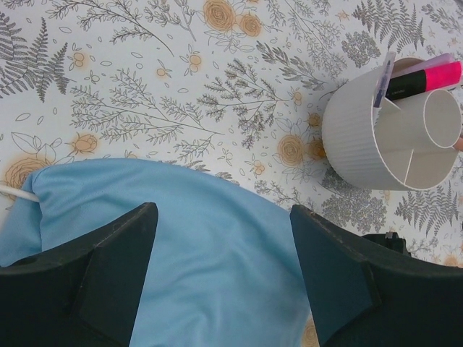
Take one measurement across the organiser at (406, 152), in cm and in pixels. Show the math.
Physical span ≈ 16.5 cm
Edge pixels: (324, 112), (457, 157)
Span in the image = sqrt((457 - 324)^2 + (157 - 112)^2) = 140 px
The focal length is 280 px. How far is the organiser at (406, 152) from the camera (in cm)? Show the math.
Distance from the camera = focal length * physical span / span in the image = 280 * 16.5 / 140 = 33.0 cm
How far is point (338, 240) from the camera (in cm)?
9.4
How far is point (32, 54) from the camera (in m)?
0.256
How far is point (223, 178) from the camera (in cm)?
32.2
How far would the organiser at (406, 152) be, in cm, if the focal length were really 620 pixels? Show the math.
Distance from the camera = focal length * physical span / span in the image = 620 * 16.5 / 140 = 73.1 cm
